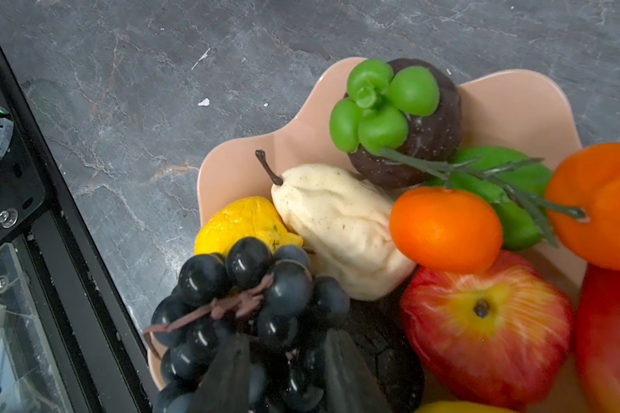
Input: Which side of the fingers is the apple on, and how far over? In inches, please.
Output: About 3.3 inches to the right.
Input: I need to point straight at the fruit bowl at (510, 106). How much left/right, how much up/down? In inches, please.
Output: Approximately 4.9 inches to the right and 1.2 inches up.
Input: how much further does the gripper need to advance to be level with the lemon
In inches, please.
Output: About 3.0 inches, forward only.
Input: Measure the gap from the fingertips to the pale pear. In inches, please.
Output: 2.9 inches in a straight line.
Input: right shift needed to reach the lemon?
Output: Nope
